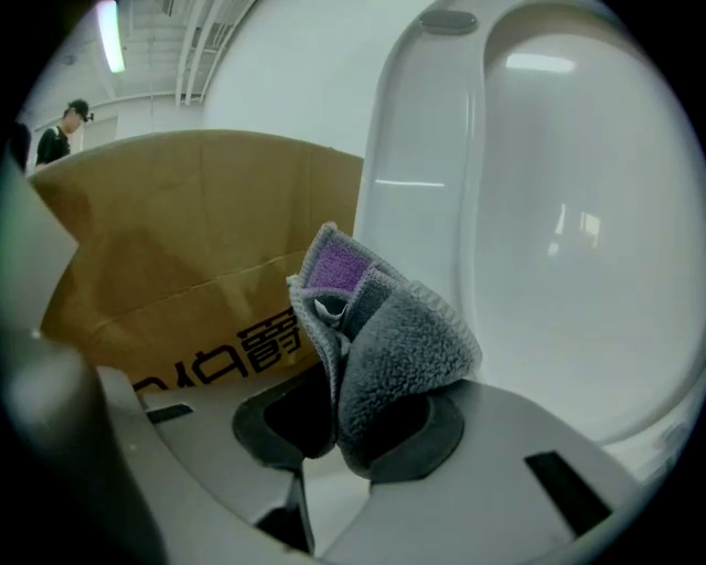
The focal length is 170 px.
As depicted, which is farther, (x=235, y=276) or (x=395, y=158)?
(x=235, y=276)

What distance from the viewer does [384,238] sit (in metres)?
0.095

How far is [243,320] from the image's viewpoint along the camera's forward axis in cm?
16.4

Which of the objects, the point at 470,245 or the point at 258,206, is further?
the point at 258,206

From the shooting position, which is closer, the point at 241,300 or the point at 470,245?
the point at 470,245

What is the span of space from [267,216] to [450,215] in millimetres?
160

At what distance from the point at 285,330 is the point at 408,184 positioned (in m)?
0.219

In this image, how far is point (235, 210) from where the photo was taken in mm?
126

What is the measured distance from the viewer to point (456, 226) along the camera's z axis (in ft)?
0.243

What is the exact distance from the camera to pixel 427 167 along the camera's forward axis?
72 mm

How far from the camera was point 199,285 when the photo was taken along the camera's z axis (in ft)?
0.388

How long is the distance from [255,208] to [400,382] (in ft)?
0.582

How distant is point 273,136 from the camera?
0.116 metres

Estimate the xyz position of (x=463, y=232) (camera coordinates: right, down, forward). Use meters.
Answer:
(0.056, -0.023, 0.073)

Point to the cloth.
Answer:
(387, 343)

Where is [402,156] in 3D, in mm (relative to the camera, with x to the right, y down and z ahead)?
(27, -67, 77)

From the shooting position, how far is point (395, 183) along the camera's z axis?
84 mm

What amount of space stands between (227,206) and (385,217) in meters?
0.135
